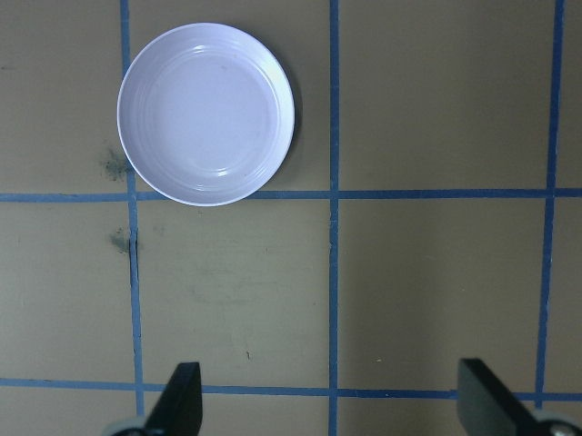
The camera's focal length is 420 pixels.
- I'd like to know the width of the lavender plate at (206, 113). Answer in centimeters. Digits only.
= 19.9
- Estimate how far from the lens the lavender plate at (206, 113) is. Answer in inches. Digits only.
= 19.2
